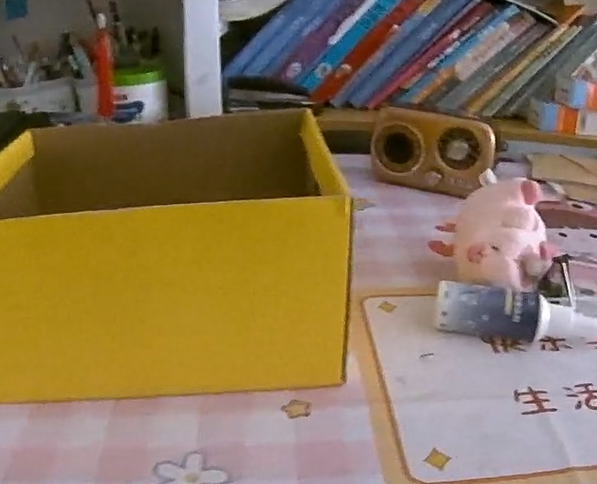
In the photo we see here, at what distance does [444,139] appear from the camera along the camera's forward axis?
62.0cm

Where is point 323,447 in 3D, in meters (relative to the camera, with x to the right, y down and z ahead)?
(0.013, 0.104, 0.299)

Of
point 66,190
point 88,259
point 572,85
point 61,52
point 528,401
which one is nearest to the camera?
point 88,259

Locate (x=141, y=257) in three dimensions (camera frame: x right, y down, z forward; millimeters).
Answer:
(-77, 6, 297)

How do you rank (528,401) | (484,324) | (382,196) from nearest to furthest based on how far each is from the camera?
(528,401) < (484,324) < (382,196)

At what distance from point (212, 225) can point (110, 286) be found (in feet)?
0.205

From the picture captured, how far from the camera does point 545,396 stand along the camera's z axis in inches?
13.14

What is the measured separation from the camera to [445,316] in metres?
0.385

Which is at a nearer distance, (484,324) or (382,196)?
(484,324)

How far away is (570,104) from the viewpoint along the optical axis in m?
0.777

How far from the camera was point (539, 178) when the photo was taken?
0.703 meters

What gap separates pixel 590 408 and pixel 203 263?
23.6cm

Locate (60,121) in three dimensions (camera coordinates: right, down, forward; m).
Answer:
(-0.353, -0.191, 0.860)

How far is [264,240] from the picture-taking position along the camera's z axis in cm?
30.1

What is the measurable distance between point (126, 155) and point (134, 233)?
0.208 m

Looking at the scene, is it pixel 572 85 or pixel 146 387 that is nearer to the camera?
pixel 146 387

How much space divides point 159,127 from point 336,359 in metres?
0.247

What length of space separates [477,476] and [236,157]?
312mm

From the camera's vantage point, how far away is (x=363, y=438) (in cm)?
30.5

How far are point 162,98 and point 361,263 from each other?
18.63 inches

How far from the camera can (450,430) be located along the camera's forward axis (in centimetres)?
31.0

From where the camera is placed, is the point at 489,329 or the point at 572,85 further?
the point at 572,85

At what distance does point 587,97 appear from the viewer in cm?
77.1
